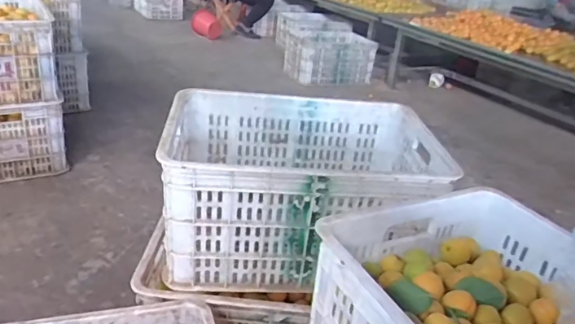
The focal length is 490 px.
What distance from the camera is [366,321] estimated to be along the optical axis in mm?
595

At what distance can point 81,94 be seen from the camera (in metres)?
2.315

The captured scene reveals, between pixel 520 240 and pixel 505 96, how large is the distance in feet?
6.735

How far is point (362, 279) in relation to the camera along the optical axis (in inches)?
22.51

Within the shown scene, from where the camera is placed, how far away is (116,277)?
1.294m

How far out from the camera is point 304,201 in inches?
33.73

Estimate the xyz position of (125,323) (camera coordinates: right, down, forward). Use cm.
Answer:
(-27.7, 27.7, 83.3)

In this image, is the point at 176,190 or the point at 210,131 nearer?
the point at 176,190

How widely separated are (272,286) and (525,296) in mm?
444

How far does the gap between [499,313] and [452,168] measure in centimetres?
36.3

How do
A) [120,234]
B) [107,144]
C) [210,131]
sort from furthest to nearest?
[107,144]
[120,234]
[210,131]

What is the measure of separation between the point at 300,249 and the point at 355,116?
38.0 cm

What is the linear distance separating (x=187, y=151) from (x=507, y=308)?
2.489 feet

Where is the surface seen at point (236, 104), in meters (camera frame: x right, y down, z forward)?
(-0.115, -0.129, 1.097)

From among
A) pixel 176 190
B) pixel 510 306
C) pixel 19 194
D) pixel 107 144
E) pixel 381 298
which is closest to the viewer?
pixel 381 298

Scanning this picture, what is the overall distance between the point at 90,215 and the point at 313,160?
2.516 feet

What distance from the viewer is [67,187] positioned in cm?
167.0

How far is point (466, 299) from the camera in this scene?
62.3 cm

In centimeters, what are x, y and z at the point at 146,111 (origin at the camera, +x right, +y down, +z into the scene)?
(-56.4, -20.0, 194.1)

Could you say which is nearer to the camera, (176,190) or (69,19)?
(176,190)

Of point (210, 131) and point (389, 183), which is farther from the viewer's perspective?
point (210, 131)

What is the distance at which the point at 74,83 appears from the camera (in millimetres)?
2262

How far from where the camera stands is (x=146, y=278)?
0.996 m
